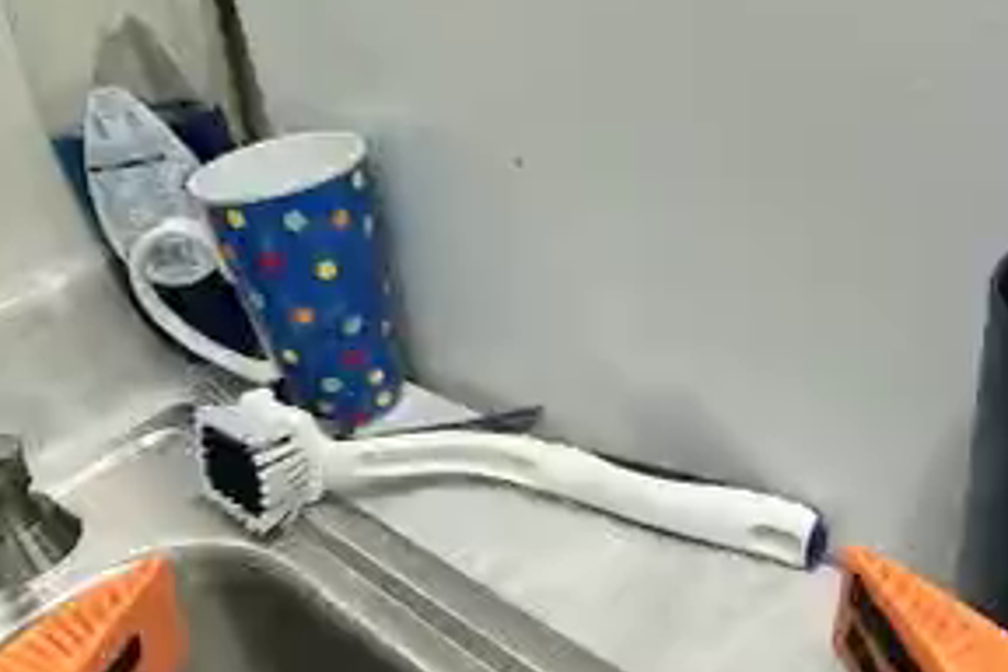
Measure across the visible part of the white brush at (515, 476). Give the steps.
True span ~ 25.2 cm
Edge pixels: (201, 458), (754, 491)
Apparent span = sqrt((754 - 201)**2 + (491 - 458)**2) = 554 px
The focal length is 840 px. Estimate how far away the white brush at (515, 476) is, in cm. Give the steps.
Depth = focal length * true span / apparent span = 840 * 25.2 / 554 = 38.2 cm
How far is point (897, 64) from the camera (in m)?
0.233
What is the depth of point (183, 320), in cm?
45.9
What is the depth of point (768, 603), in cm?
32.2
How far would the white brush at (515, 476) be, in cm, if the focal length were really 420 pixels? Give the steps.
Depth = focal length * true span / apparent span = 420 * 25.2 / 554 = 19.1 cm
